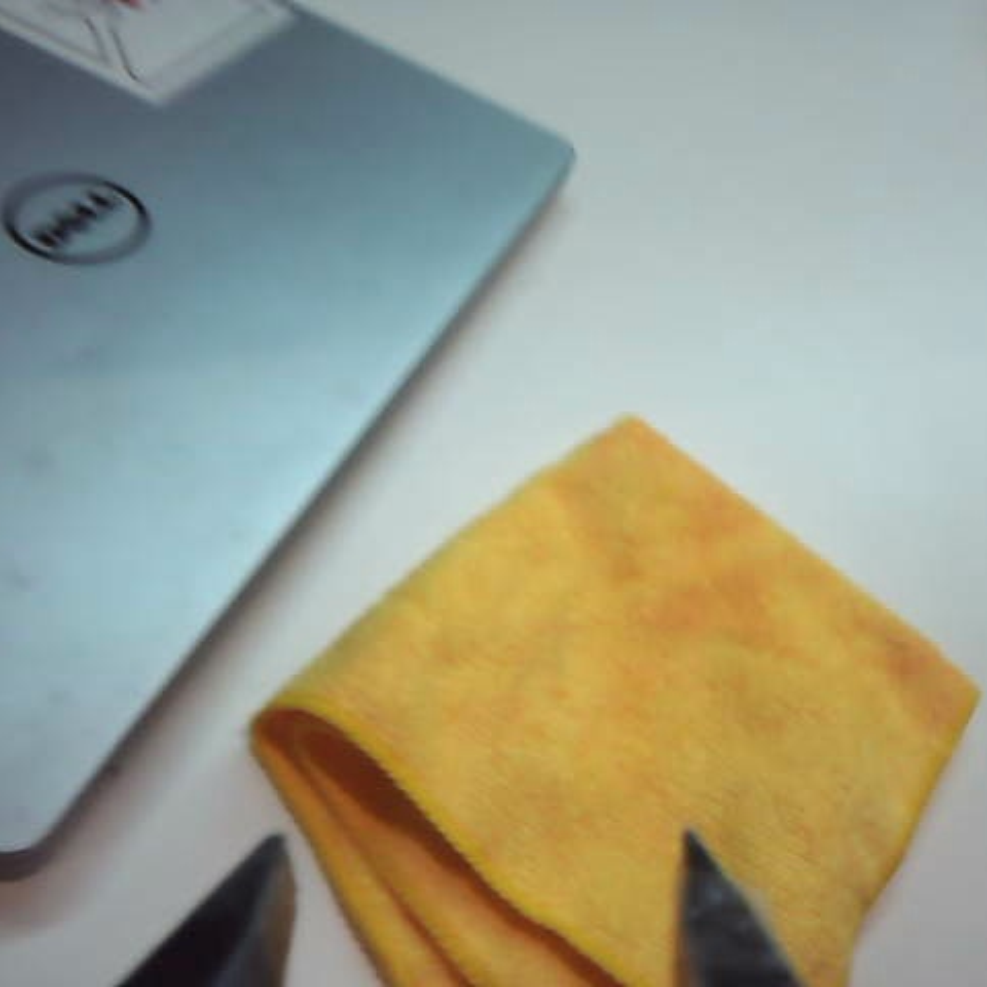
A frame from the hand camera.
Operator: Which direction, right or left, would you tug the laptop at (171,297) to get it farther from the middle of the image?
(A) left (B) right
Robot: (A) left
Operator: If I push the laptop at (171,297) from its left side, will it move toward the centre or away from the centre of the photo?
(A) toward the centre (B) away from the centre
Robot: (A) toward the centre
